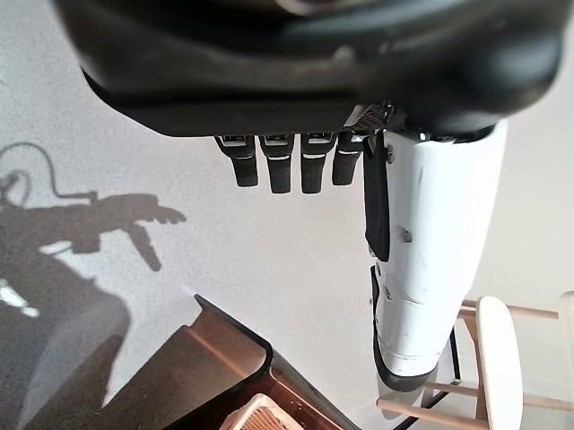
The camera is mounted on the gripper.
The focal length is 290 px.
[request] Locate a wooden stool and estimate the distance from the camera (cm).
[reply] (498, 366), 77.7 centimetres
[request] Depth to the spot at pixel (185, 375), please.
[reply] 55.6 centimetres
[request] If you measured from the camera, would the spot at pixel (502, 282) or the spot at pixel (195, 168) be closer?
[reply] The spot at pixel (195, 168)
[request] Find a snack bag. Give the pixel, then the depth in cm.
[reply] No snack bag in this image
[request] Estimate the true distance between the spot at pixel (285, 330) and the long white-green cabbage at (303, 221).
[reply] No long white-green cabbage in view
